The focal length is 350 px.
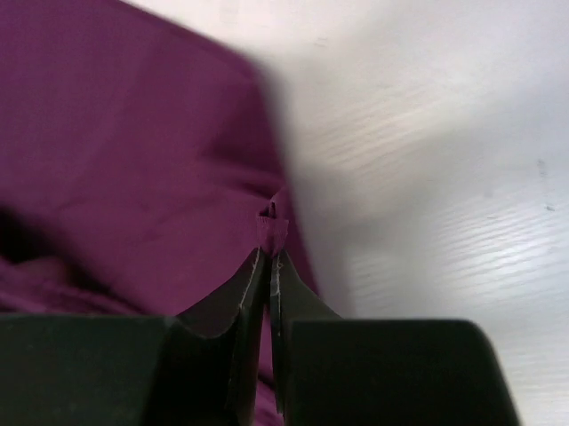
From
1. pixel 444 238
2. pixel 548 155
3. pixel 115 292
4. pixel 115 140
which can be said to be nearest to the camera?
pixel 548 155

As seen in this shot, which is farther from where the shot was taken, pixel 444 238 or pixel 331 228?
pixel 331 228

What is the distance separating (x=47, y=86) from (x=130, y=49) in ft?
0.295

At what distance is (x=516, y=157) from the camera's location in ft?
0.508

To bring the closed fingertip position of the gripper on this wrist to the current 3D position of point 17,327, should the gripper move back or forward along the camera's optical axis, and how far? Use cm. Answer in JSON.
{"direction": "back", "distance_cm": 11.7}

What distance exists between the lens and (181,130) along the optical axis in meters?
0.223

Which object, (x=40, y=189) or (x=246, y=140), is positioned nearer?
(x=246, y=140)

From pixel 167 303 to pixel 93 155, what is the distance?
4.85 inches

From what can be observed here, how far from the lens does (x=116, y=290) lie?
0.905 feet

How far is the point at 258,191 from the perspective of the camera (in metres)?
0.210

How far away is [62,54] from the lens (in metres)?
0.251

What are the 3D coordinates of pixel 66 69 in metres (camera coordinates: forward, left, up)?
(0.253, 0.161, 0.110)

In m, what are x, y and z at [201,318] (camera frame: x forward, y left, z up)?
(0.075, 0.018, -0.022)

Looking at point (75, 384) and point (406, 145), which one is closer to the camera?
point (75, 384)

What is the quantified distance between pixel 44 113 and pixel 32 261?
0.120m

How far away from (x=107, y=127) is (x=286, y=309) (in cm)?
22.7

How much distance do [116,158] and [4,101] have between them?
0.125 m

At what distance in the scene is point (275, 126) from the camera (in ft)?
0.645

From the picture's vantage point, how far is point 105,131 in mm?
249

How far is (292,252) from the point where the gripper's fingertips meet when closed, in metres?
0.057

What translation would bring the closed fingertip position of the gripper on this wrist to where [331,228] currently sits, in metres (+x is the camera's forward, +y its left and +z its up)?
(0.048, -0.032, 0.011)

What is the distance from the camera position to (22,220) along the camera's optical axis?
30.4 centimetres

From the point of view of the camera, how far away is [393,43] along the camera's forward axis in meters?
0.164

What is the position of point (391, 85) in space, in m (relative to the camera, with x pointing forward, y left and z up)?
(0.169, -0.052, 0.065)

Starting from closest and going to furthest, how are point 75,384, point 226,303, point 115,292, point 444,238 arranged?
point 75,384
point 226,303
point 444,238
point 115,292

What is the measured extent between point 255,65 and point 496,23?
0.116 m

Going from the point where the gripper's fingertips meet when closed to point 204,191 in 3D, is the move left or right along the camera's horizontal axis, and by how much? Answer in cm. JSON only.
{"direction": "left", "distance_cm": 4.5}
